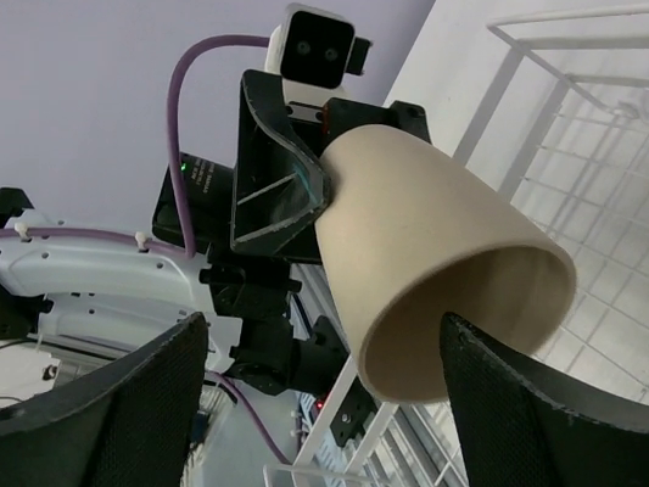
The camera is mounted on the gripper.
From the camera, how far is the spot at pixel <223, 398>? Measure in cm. 96.6 cm
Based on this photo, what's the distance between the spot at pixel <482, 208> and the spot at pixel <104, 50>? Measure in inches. 27.5 in
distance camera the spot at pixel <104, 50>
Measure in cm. 68.1 cm
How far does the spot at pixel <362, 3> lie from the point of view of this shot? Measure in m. 0.751 m
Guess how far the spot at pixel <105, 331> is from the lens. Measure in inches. 18.3 in
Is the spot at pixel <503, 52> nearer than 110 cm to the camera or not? Yes
